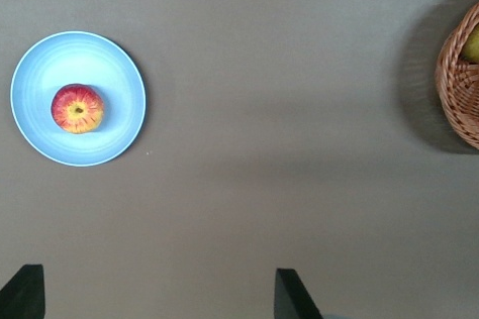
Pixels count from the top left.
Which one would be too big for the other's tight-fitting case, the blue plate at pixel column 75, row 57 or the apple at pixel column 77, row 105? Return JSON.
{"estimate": "the blue plate"}
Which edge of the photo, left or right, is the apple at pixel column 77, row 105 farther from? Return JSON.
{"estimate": "right"}
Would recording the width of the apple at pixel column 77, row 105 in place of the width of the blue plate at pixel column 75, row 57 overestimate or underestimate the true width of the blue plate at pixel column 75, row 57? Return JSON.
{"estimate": "underestimate"}
